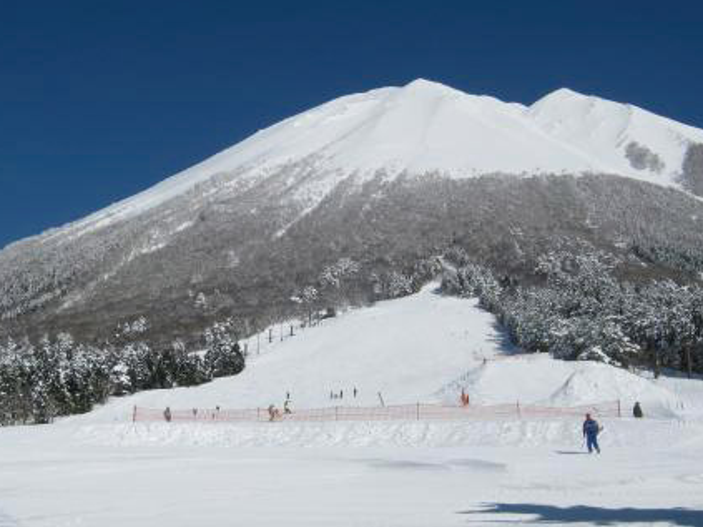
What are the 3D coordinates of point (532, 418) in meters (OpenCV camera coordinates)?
(8.12, 6.96, 35.91)

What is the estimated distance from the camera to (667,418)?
123ft

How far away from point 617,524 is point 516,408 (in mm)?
29140

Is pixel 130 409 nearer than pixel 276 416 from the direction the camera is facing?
No

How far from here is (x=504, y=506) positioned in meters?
16.0

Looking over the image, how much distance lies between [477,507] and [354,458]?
1376 centimetres

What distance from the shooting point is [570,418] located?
3467cm

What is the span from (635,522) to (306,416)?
35406 millimetres

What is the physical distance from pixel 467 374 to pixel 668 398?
781 inches

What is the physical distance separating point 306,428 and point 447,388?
2852 cm

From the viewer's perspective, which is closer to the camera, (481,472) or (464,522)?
(464,522)

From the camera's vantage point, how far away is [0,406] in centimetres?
7720

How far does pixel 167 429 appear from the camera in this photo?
1556 inches

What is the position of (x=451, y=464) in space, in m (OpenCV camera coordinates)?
(3.24, 6.57, 25.93)

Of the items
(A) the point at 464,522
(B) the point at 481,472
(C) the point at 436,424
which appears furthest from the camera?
(C) the point at 436,424

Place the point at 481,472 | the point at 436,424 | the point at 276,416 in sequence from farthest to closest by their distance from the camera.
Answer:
1. the point at 276,416
2. the point at 436,424
3. the point at 481,472

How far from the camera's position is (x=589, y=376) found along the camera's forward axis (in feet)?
167

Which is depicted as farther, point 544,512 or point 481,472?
point 481,472

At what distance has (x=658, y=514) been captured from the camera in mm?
13761

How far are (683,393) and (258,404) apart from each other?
120 ft

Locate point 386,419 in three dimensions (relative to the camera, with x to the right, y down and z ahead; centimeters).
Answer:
(172, 775, 3933)

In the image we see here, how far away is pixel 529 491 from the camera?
18693mm
